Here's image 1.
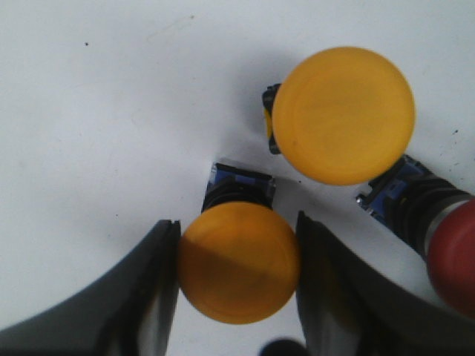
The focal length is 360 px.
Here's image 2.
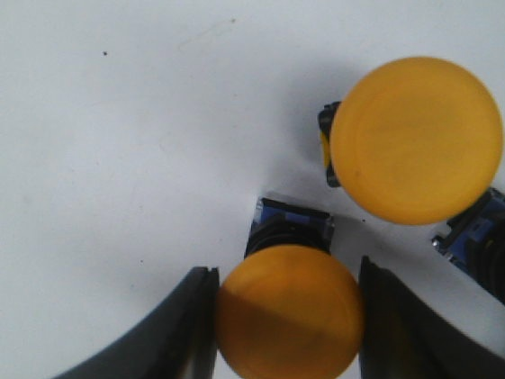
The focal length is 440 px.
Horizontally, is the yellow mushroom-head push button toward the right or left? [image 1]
right
